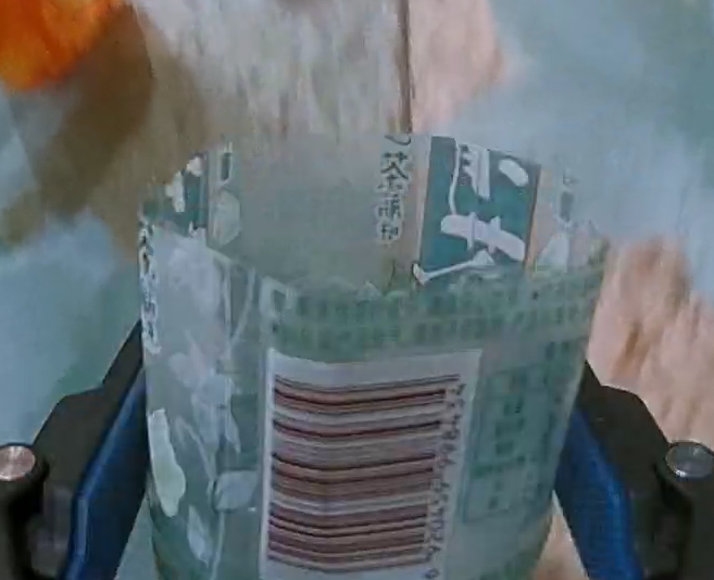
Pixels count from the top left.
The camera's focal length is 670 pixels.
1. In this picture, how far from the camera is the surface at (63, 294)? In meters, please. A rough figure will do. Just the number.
0.22
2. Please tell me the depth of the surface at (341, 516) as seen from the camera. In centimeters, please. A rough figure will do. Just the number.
7
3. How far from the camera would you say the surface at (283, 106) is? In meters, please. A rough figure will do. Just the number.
0.21
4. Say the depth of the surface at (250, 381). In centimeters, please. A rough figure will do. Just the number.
7
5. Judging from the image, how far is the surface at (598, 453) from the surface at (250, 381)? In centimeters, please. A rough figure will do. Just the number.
5
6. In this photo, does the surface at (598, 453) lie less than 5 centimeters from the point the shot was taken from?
no
